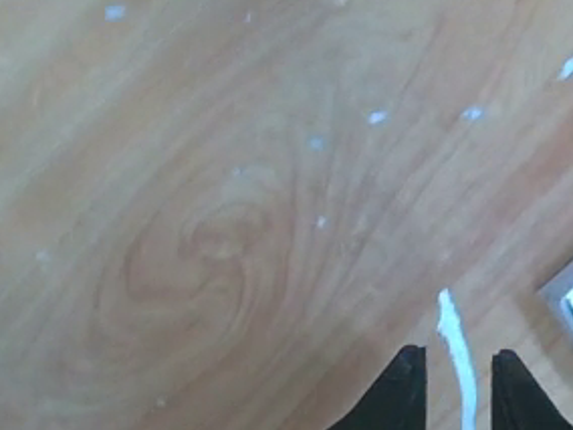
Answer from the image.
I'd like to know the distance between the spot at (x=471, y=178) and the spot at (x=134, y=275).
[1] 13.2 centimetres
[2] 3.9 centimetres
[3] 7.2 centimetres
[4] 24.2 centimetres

[3] 7.2 centimetres

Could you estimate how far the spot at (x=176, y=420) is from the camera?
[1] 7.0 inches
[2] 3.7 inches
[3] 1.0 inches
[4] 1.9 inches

[1] 7.0 inches

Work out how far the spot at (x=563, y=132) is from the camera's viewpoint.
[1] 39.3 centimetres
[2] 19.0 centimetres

[2] 19.0 centimetres

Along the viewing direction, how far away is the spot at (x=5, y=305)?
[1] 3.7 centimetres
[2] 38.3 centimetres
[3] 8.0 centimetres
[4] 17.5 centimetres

[4] 17.5 centimetres

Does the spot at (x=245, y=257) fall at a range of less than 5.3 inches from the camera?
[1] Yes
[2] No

[2] No

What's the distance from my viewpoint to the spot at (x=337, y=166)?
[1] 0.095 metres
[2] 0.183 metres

[2] 0.183 metres

